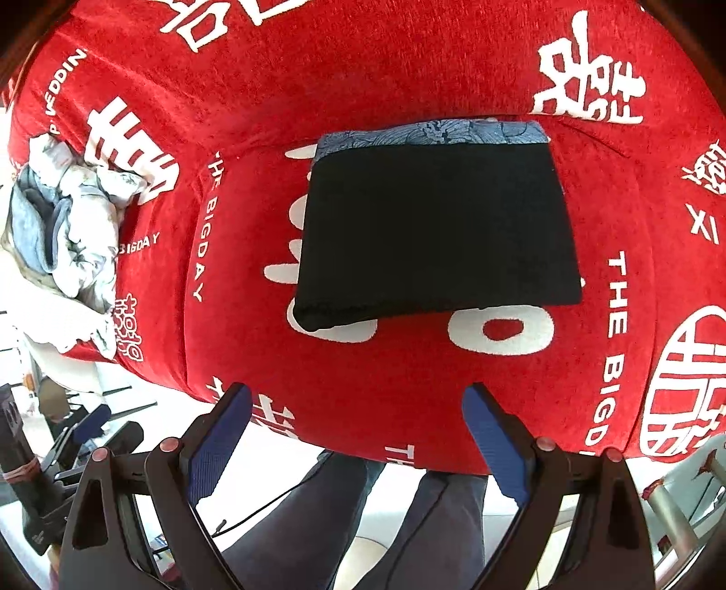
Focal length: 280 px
The black pants at (436, 236) have a depth from the camera of 23.2 cm.
Looking through the camera, the folded blue patterned garment at (431, 132) is about 23.4 cm away.
From where the picture was taken, the red blanket at (409, 73) is about 22.1 cm away.
From the look of it, the spot at (386, 543) is 84.5 cm from the camera.
The 3D distance between the black pants at (436, 236) and the spot at (386, 543) comes to 119.5 cm.
